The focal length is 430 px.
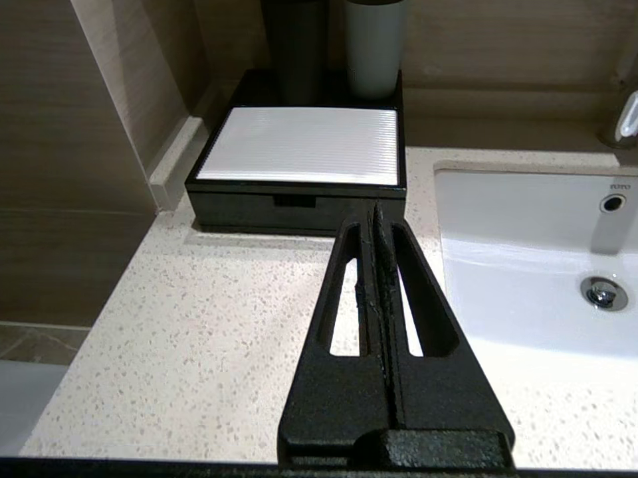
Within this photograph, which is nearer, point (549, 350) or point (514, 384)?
point (514, 384)

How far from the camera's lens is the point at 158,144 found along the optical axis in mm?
488

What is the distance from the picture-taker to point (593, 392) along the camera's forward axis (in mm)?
321

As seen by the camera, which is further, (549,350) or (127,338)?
(549,350)

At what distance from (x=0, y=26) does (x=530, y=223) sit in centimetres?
60.9

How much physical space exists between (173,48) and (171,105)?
0.219 feet

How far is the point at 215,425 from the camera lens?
32.3cm

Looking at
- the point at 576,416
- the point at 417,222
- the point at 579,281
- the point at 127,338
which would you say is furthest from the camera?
the point at 579,281

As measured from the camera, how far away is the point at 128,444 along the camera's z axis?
0.317m

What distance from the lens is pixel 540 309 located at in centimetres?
55.0

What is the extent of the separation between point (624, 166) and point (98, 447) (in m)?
0.621

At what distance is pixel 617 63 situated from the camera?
21.07 inches

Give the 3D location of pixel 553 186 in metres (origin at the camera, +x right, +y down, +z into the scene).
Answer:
(0.299, -0.068, 0.541)

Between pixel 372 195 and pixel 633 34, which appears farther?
pixel 633 34

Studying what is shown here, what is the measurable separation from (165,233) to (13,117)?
17.7 centimetres

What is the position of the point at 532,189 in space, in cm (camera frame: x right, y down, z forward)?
(27.6, -6.4, 54.7)

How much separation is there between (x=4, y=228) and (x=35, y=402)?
0.241m

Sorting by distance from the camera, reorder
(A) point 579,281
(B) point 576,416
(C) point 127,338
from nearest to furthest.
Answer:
1. (B) point 576,416
2. (C) point 127,338
3. (A) point 579,281

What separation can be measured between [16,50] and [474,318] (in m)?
0.543

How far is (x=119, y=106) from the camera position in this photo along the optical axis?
0.411 metres

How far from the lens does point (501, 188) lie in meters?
0.551

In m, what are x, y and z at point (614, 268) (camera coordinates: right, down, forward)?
(0.411, 0.041, 0.582)

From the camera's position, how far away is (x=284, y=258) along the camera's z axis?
1.439 ft
